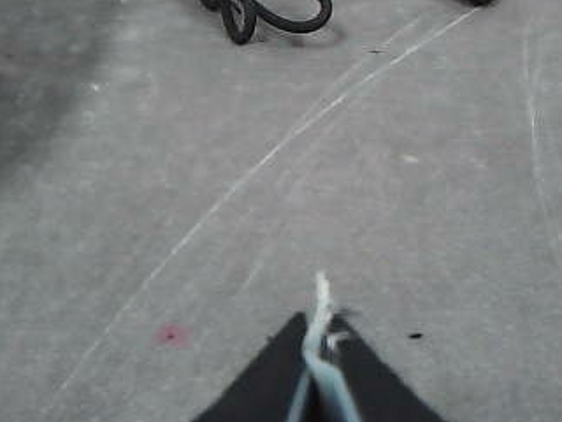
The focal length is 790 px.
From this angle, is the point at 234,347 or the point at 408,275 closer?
the point at 234,347

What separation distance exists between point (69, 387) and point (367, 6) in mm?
359

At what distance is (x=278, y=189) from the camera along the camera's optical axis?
364 mm

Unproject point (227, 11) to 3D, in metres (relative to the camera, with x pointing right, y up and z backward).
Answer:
(-0.034, 0.127, -0.501)

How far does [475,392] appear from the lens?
26.6 cm

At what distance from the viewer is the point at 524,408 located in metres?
0.260

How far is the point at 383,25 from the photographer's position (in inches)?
20.18

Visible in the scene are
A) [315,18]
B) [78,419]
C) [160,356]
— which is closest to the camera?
[78,419]

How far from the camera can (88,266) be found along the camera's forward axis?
324 mm

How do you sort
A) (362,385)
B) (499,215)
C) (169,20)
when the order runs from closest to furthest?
(362,385) < (499,215) < (169,20)

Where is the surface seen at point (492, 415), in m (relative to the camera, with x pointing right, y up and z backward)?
(0.069, -0.067, -0.258)

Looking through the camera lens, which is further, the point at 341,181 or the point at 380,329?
the point at 341,181

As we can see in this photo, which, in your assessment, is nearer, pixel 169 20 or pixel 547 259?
pixel 547 259

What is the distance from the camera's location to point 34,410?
267mm

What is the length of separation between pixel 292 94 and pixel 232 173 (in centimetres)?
8.5

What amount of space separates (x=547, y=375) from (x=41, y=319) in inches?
7.21

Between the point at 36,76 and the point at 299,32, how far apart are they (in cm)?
15.6

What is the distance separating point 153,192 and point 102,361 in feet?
0.337

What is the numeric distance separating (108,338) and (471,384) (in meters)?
0.130

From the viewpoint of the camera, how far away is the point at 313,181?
0.369 metres

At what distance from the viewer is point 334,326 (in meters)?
0.125

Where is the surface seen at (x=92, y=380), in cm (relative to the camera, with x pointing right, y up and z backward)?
(-6.4, -5.7, -27.6)

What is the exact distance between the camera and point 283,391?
98 mm
